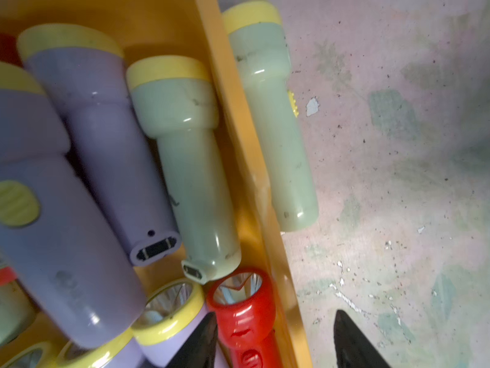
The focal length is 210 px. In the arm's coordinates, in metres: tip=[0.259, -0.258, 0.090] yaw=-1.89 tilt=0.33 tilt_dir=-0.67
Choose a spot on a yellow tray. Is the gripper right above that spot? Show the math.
Yellow tray: pixel (158, 27)
Where the gripper would land: (274, 307)
Gap right in the image ≈ -0.065 m
Gap up in the image ≈ 0.144 m
Image right, in the arm's axes = (cos(yaw), sin(yaw)) = (cos(-1.89), sin(-1.89)) = (-0.314, -0.949)
Image up, in the arm's axes = (-sin(yaw), cos(yaw)) = (0.949, -0.314)
Move = gap right × image right + gap up × image up = -0.065 × (-0.314, -0.949) + 0.144 × (0.949, -0.314) = (0.157, 0.016) m
New position = tip + move = (0.259, -0.258) + (0.157, 0.016) = (0.416, -0.242) m
Distance to move = √(0.157² + 0.016²) = 0.158 m
Lined up (within 0.02 m)? 0.158 ≥ 0.02, so no
